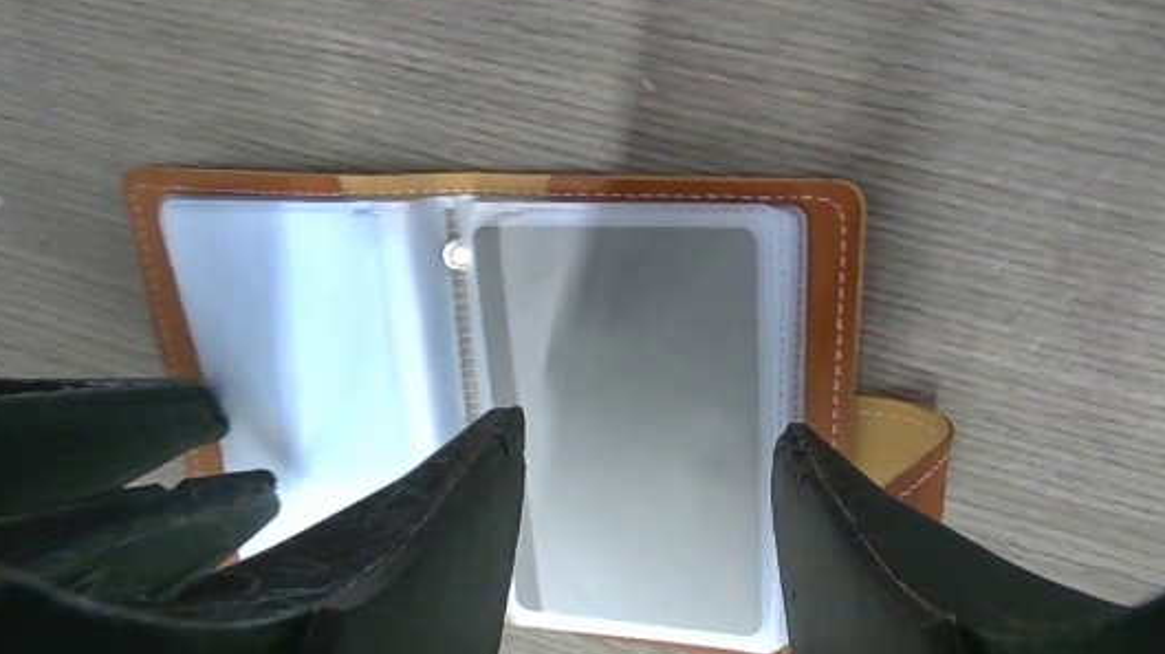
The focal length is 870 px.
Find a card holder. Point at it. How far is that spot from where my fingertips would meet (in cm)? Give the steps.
Where the fingertips would meet: at (643, 440), depth ≈ 14.9 cm
Card holder: at (663, 320), depth ≈ 15.9 cm
Forward = object depth − fingertip depth = 15.9 − 14.9 = 1.0 cm
Right of the fingertips ≈ 0.4 cm
Down from the fingertips ≈ -2.1 cm
Distance = √(forward² + right² + down²) = √(1.0² + 0.4² + (-2.1)²) = 2.4 cm
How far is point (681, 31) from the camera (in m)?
0.151
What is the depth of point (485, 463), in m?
0.120
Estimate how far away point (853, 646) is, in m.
0.087
